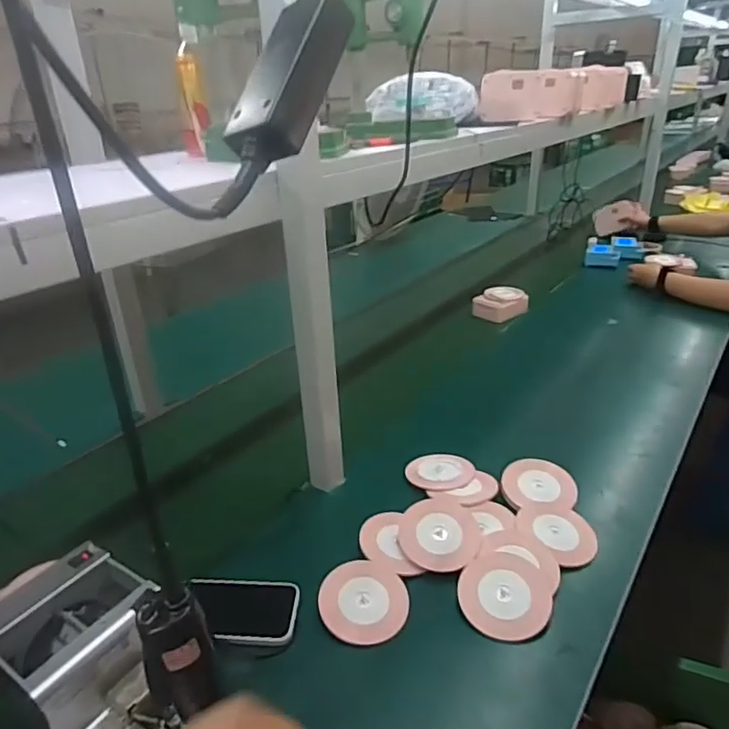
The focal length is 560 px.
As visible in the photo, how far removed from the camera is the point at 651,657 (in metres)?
0.96

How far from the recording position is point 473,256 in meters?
1.83

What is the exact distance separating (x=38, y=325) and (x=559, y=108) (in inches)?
44.39

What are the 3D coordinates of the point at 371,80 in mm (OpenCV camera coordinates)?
(12, -494, 996)

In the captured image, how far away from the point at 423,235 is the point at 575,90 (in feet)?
3.48

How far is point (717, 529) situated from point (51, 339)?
1.44 m

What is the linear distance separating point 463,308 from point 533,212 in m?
0.95

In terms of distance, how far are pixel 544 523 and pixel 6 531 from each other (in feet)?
2.65

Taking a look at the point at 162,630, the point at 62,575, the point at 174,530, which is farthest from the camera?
the point at 174,530

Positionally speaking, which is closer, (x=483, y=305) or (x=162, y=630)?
(x=162, y=630)

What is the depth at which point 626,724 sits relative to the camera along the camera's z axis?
3.105 feet

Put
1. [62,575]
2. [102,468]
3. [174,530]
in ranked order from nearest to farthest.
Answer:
[62,575] < [174,530] < [102,468]

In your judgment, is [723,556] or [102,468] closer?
[102,468]

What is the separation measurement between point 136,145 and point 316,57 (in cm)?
136.0

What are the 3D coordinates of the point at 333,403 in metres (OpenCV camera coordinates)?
(-0.044, 0.055, 0.772)

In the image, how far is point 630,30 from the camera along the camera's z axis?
5.953 ft

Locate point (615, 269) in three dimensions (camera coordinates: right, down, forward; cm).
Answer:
(68.8, -26.1, 157.2)

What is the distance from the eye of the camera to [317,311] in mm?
708

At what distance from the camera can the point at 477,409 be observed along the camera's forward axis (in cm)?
112.6

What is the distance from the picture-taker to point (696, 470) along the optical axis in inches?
52.60

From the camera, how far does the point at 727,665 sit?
129.1 centimetres

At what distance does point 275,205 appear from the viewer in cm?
65.6

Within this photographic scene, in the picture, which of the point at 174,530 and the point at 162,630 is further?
the point at 174,530
